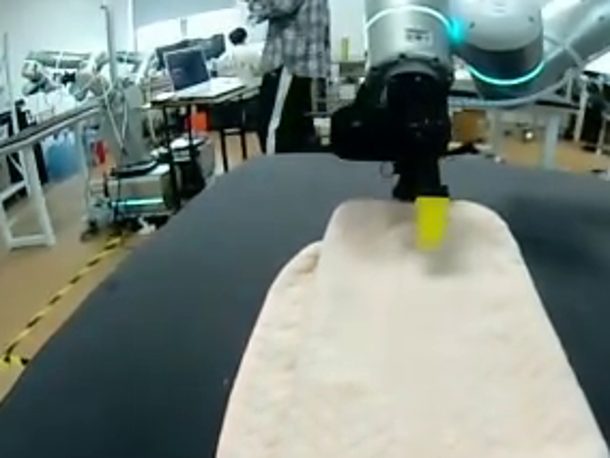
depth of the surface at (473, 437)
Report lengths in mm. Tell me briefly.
About 183 millimetres.
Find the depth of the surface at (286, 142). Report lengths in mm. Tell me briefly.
Depth: 2294 millimetres.
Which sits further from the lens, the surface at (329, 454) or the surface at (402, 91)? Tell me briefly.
I think the surface at (402, 91).
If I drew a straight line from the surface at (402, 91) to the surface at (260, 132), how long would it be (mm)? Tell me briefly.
~2015 millimetres
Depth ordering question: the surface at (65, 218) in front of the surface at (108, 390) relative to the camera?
no
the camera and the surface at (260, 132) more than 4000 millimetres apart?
no
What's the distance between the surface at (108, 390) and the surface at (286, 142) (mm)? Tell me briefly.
About 2064 millimetres apart.
